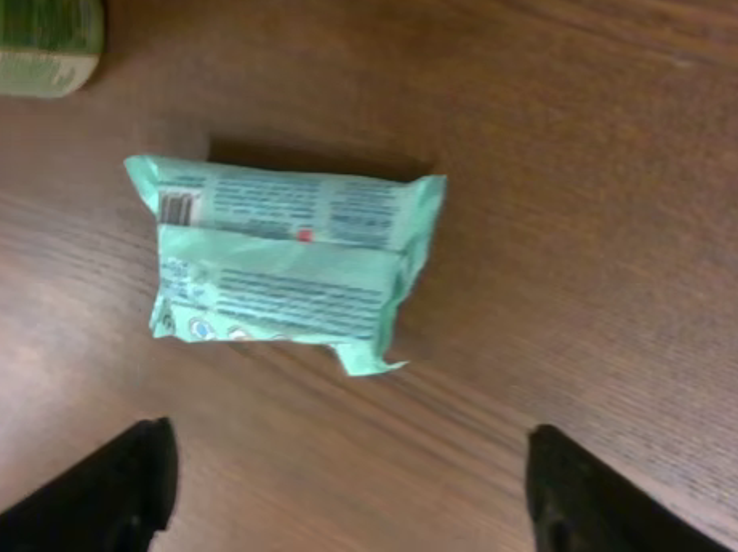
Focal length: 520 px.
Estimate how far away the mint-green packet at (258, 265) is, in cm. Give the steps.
True size ≈ 9.4 cm
Edges: (159, 259), (418, 276)
Size in the image = √((418 − 159)² + (276 − 259)²) = 260 px
Depth = focal length × true size ÷ size in the image = 520 × 9.4 ÷ 260 = 18.8 cm
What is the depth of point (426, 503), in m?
0.222
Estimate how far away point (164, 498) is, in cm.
9.5
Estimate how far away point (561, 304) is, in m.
0.185
